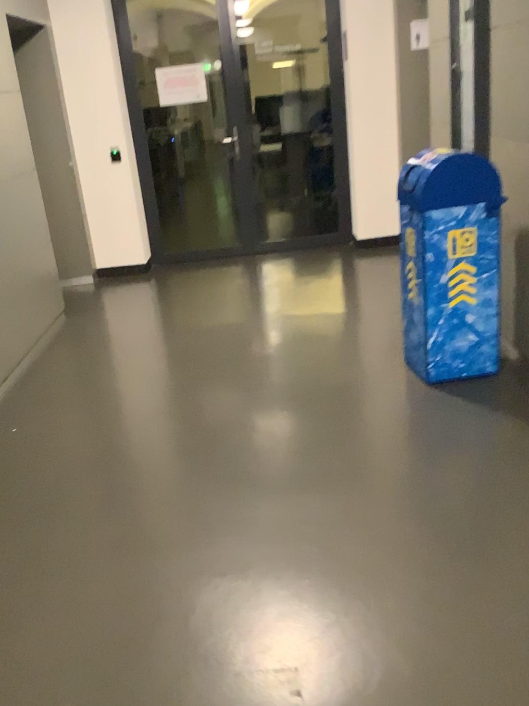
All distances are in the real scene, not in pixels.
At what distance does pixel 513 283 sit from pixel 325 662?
2.37 m

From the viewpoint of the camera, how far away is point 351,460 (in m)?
3.07

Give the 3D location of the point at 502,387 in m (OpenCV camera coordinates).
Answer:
(1.11, 0.16, 3.59)

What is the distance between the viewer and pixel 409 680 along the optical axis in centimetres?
192

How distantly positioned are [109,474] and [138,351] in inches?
61.1

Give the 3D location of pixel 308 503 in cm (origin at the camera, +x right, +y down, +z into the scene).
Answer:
(16, 55, 279)

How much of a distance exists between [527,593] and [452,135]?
3314 millimetres

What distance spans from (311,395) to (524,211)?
50.9 inches

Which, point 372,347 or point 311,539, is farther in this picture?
point 372,347

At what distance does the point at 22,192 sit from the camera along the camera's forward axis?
4.88m

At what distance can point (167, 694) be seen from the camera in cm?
196

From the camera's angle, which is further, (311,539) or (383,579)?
(311,539)

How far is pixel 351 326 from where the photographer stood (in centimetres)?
463

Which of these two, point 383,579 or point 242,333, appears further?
point 242,333

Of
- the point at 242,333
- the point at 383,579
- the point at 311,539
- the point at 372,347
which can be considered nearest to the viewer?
the point at 383,579

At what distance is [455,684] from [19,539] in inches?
64.4

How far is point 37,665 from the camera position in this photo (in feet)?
6.94

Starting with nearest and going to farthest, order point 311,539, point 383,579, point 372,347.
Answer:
point 383,579
point 311,539
point 372,347

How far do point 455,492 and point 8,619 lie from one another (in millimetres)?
1568

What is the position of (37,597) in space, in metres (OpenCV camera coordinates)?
(-0.73, 0.78, 2.42)

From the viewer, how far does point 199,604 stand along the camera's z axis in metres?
2.29

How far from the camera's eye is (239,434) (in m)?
3.39

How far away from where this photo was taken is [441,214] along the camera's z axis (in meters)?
3.47
